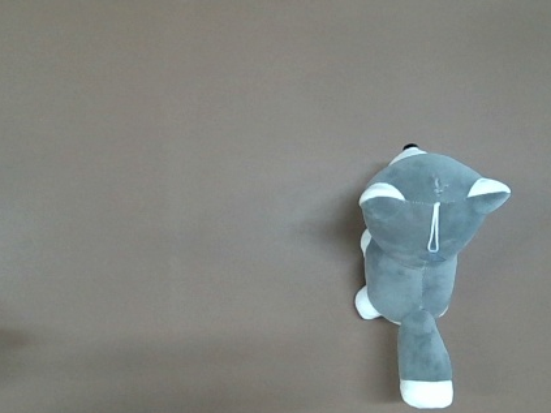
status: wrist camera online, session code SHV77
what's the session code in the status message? the session code is SHV77.
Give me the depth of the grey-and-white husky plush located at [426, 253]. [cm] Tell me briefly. The depth is 48.3 cm.
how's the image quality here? a bit soft and grainy, with dim lighting
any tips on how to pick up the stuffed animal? grip it gently around the middle of its body, since it's soft and will squish.
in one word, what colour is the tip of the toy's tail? white
